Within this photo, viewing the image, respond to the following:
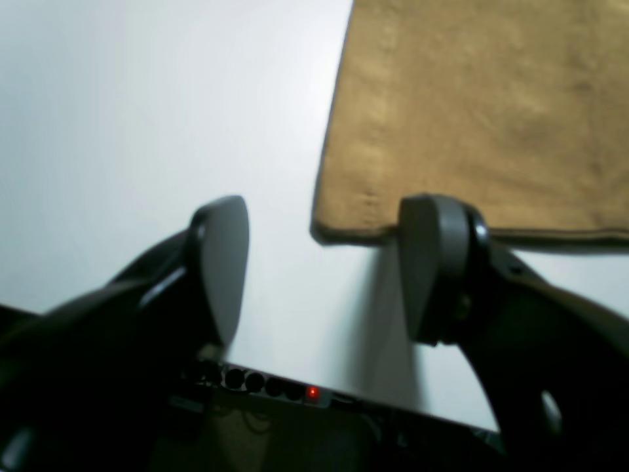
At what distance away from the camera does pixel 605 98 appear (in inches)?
5.16

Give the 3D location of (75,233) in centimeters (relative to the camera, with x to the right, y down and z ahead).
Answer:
(-7.8, -0.1, 12.0)

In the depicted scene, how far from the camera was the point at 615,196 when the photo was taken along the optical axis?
4.83 inches

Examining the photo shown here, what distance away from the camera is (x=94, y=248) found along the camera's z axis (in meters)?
0.120

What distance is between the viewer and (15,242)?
11.9cm

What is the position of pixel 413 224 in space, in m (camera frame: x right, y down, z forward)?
(0.027, -0.003, 0.095)

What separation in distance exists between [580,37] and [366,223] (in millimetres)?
117

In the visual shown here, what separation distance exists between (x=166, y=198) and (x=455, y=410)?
119 millimetres

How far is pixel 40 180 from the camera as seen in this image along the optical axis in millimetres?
123

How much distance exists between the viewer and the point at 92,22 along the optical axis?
13.4 centimetres

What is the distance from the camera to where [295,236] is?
0.122m

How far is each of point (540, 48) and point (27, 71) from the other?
0.620ft

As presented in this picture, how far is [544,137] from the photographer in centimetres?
12.7

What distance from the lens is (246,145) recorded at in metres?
0.127

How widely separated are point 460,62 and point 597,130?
58 mm

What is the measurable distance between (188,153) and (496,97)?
4.46 inches

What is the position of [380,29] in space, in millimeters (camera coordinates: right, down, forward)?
(24, -76, 131)

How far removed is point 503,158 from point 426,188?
0.031 meters
